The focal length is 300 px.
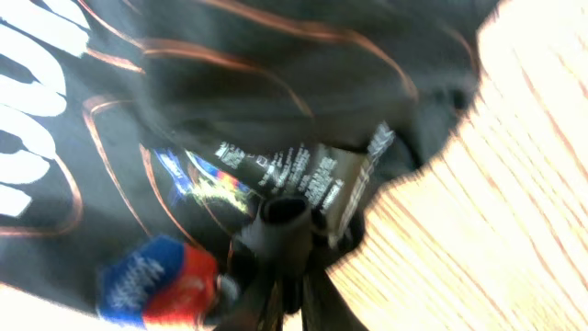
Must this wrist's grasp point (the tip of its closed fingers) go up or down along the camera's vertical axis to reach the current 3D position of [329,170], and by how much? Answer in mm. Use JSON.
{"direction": "up", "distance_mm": 32}

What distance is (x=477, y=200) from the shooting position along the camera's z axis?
126 millimetres

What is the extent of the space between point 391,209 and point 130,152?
0.112 m

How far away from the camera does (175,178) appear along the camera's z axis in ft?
0.406

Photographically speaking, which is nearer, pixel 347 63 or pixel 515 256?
pixel 347 63

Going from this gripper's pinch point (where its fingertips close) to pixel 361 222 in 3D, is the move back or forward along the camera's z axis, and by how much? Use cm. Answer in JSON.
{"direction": "forward", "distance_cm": 3.2}

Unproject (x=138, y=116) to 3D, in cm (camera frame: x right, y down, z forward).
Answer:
(-6.0, -1.9, 11.7)

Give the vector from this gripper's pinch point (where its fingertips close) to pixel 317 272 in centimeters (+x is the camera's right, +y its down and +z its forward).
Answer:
(0.7, -0.6, -1.6)

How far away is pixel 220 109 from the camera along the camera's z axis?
0.382 feet

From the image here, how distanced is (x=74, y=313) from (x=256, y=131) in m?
0.133

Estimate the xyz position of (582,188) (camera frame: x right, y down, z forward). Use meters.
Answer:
(0.122, 0.010, 0.124)

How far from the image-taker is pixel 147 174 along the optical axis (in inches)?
4.90

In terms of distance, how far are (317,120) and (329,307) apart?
0.072m

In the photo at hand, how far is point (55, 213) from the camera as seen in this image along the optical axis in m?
0.131

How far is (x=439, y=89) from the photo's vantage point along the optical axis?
11.0cm

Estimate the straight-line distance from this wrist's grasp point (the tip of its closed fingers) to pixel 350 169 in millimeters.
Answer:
44

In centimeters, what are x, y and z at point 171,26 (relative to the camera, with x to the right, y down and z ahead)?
(-4.3, -4.9, 10.5)

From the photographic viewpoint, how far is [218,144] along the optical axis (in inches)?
4.64

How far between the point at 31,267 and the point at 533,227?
22.9 cm

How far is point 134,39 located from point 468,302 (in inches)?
7.35

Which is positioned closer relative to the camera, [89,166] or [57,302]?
[89,166]

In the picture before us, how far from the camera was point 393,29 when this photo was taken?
0.340ft

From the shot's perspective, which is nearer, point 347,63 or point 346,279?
point 347,63

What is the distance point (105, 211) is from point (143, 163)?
1.24 inches

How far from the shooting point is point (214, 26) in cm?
10.5
